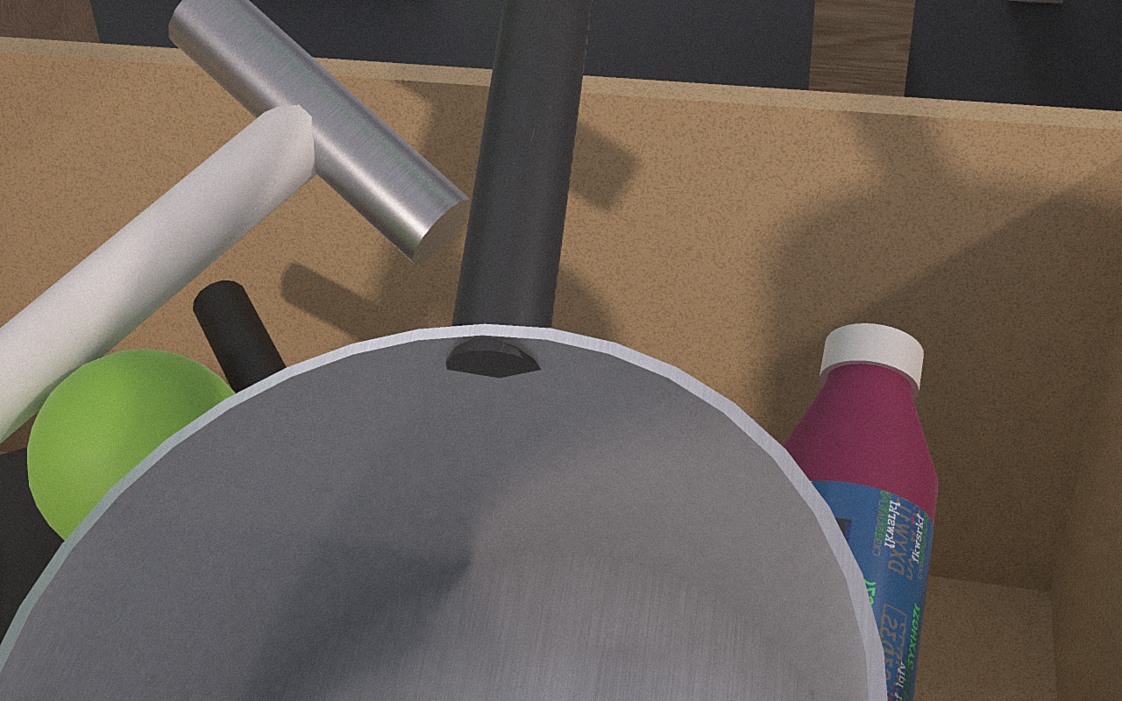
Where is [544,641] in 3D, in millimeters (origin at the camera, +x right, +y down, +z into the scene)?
(-4, 73, 350)

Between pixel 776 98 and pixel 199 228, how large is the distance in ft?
0.678

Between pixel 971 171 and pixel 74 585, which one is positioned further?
pixel 971 171

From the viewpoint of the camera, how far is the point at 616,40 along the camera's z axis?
2.663 meters

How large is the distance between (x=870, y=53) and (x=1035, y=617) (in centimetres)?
164.4

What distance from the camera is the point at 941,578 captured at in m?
0.600

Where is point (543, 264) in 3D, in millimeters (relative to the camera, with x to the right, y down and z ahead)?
(-4, -19, 306)

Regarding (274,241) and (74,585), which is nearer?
(74,585)

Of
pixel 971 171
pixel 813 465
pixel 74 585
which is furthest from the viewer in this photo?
pixel 971 171

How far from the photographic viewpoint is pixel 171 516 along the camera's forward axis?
30.2 centimetres

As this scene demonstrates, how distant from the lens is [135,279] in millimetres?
408

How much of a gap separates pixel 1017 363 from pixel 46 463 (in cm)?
34.7

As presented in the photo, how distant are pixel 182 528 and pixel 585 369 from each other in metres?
0.096

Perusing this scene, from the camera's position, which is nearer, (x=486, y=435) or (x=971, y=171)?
(x=486, y=435)

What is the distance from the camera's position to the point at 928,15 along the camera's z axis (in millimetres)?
2706

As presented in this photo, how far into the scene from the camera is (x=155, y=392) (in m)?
0.383

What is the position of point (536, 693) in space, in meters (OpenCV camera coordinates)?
(-0.006, 0.084, 0.342)

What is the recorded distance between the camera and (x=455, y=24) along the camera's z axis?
2.751 metres

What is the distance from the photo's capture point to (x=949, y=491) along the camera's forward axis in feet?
1.877

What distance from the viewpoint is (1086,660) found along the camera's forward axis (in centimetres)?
49.6

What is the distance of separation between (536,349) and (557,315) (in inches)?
10.67

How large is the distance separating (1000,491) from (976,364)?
0.064m

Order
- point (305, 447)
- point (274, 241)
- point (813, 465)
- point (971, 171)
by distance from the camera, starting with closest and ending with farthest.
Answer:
point (305, 447), point (813, 465), point (971, 171), point (274, 241)
